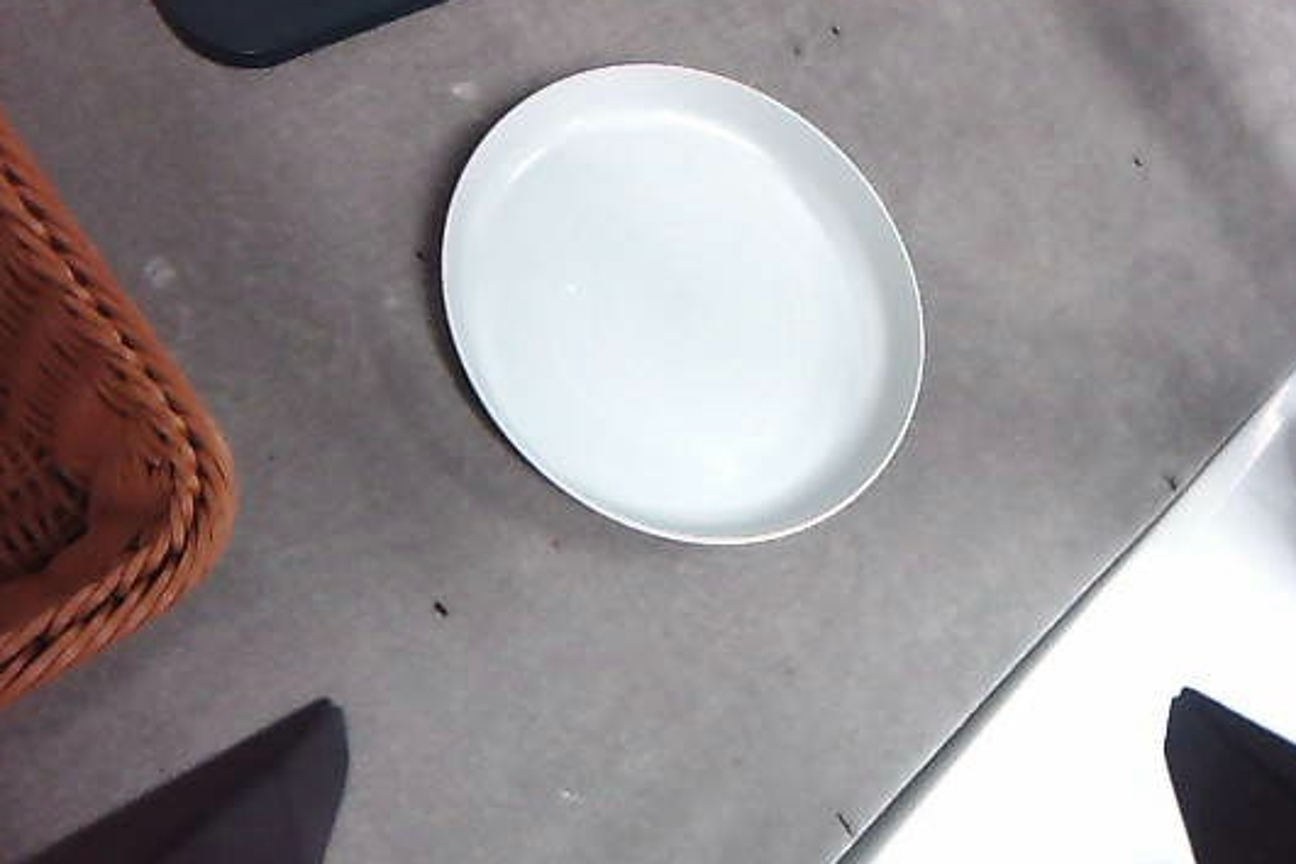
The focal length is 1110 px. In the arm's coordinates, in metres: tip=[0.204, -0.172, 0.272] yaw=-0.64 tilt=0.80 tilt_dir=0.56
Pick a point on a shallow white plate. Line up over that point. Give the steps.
Shallow white plate: pixel (684, 303)
Going straight down, the gripper lands at: (479, 838)
Error right in the picture: about 0.057 m
Error up in the picture: about 0.192 m
Picture right, in the arm's axes = (cos(yaw), sin(yaw)) = (cos(-0.64), sin(-0.64)) = (0.802, -0.597)
Picture up, in the arm's axes = (-sin(yaw), cos(yaw)) = (0.597, 0.802)
Move = error right * picture right + error up * picture up = 0.057 * (0.802, -0.597) + 0.192 * (0.597, 0.802) = (0.160, 0.120) m
Goal = tip + move = (0.204, -0.172) + (0.160, 0.120) = (0.364, -0.052) m
Length of the move = sqrt(0.160^2 + 0.120^2) = 0.200 m
Lined up already (within 0.02 m)? 0.200 >= 0.02, so no
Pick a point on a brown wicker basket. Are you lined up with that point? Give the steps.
Brown wicker basket: pixel (98, 504)
Going straight down, the gripper lands at: (479, 838)
Error right in the picture: about -0.116 m
Error up in the picture: about 0.086 m
Picture right, in the arm's axes = (cos(yaw), sin(yaw)) = (cos(-0.64), sin(-0.64)) = (0.802, -0.597)
Picture up, in the arm's axes = (-sin(yaw), cos(yaw)) = (0.597, 0.802)
Move = error right * picture right + error up * picture up = -0.116 * (0.802, -0.597) + 0.086 * (0.597, 0.802) = (-0.042, 0.138) m
Goal = tip + move = (0.204, -0.172) + (-0.042, 0.138) = (0.162, -0.034) m
Length of the move = sqrt((-0.042)^2 + 0.138^2) = 0.144 m
Lined up (within 0.02 m)? 0.144 >= 0.02, so no
